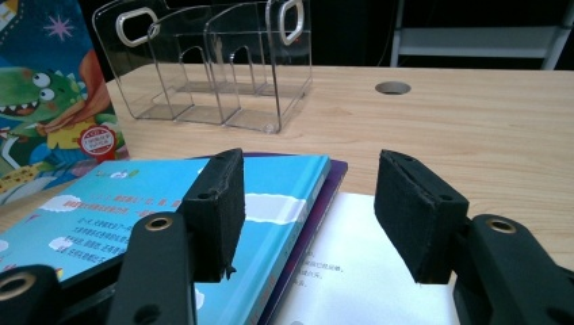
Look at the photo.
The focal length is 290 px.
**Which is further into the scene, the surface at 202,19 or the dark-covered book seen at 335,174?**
surface at 202,19

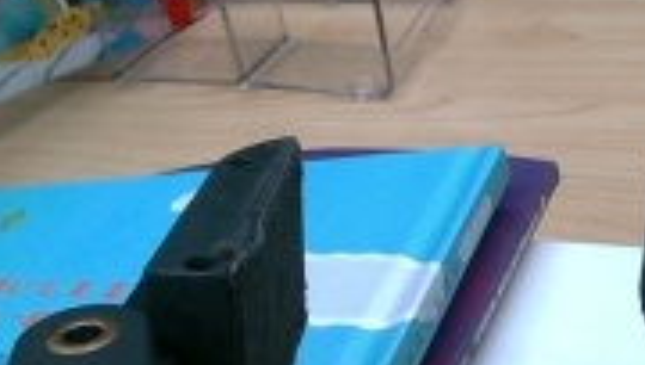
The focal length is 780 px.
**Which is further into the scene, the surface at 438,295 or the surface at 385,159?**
surface at 385,159

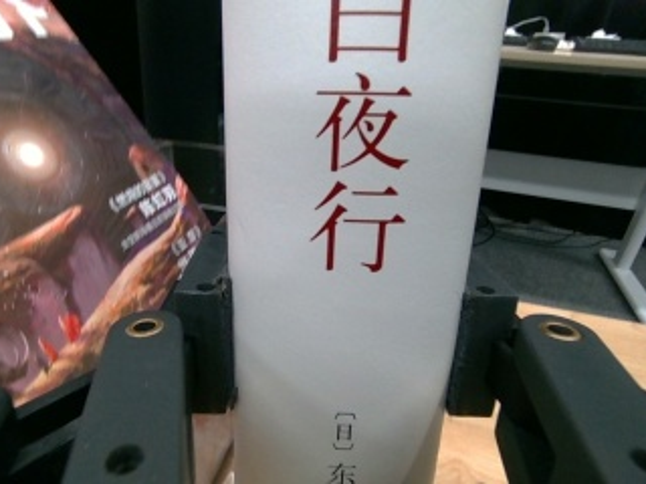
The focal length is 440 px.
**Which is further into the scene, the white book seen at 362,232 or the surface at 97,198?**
surface at 97,198

